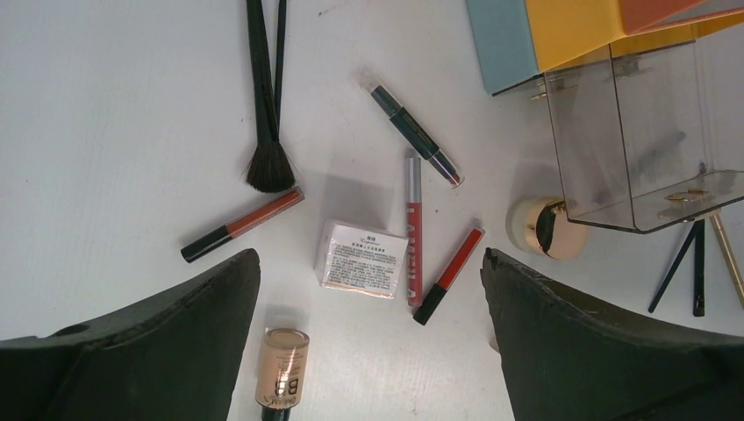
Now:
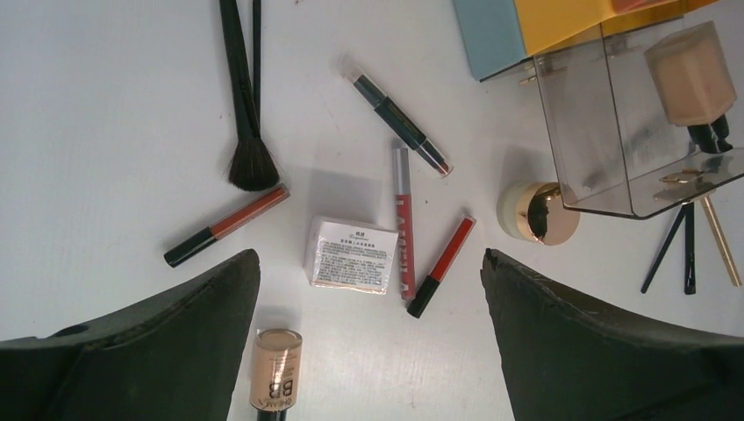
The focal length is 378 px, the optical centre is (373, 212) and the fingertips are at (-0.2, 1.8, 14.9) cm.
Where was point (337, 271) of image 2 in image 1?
[347, 273]
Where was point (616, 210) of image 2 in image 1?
[618, 223]
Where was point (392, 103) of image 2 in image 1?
[407, 113]
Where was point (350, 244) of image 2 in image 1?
[361, 248]
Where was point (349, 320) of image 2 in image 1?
[356, 323]
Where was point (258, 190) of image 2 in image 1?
[274, 192]
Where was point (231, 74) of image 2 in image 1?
[254, 80]
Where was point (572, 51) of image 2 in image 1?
[582, 70]
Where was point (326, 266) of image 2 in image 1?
[337, 268]
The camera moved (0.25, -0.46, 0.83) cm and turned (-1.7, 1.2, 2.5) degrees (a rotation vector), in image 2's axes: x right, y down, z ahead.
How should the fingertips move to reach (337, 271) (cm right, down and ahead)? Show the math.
Same point in image 1: (347, 273)
Lens distortion: small
Corrected for the turn = (347, 273) rotated by (1.7, -1.2, -2.5) degrees = (342, 263)
Shift in y = 263 − 271 = -8 px, too small to triangulate
Estimated depth ≈ 26.8 cm
Right of the camera = (x − centre x) × depth / focal length = (337 − 373) × 26.8 / 378 = -2.6 cm
Down from the camera = (y − centre y) × depth / focal length = (271 − 212) × 26.8 / 378 = 4.2 cm
Offset = (right, down, depth) − fingertips = (-2.6, 4.2, 26.8) − (-0.2, 1.8, 14.9) = (-2.4, 2.4, 11.9) cm
Is that point where the fingertips would close? no
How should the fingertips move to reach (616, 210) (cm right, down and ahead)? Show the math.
Same point in image 1: (618, 223)
Lens distortion: small
Corrected for the turn = (618, 223) rotated by (1.7, -1.2, -2.5) degrees = (607, 201)
Shift in x = 607 − 616 = -9 px, too small to triangulate
Estimated depth ≈ 25.7 cm
Right of the camera = (x − centre x) × depth / focal length = (616 − 373) × 25.7 / 378 = 16.5 cm
Down from the camera = (y − centre y) × depth / focal length = (210 − 212) × 25.7 / 378 = -0.1 cm
Offset = (right, down, depth) − fingertips = (16.5, -0.1, 25.7) − (-0.2, 1.8, 14.9) = (16.7, -1.9, 10.8) cm
Is that point where the fingertips would close? no
